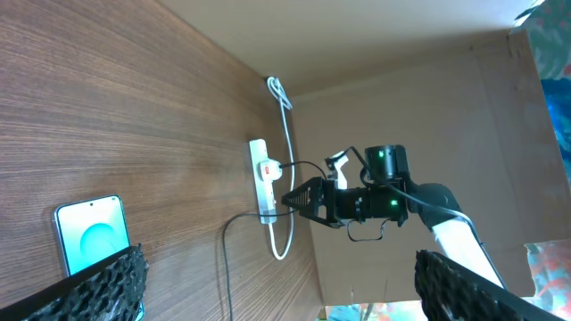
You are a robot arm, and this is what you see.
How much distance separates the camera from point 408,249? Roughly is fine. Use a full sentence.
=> Point 408,249 sits 97 centimeters from the camera.
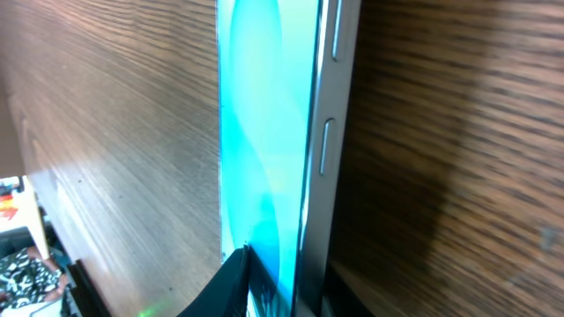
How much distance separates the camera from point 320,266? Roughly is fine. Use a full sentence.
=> Point 320,266 sits 7 centimeters from the camera.
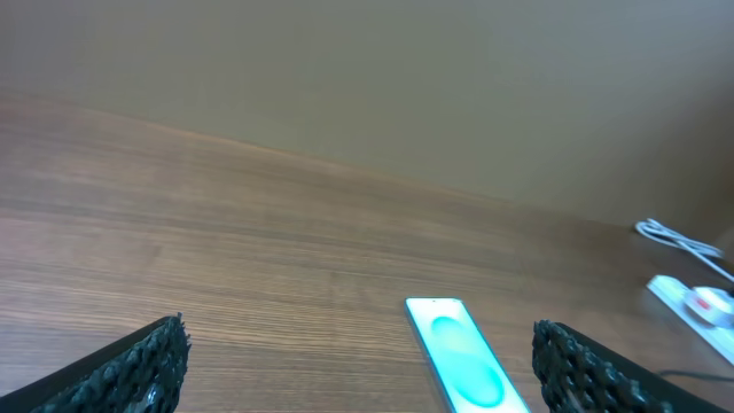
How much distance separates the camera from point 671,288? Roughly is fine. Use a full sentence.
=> Point 671,288 sits 56 centimeters from the camera.
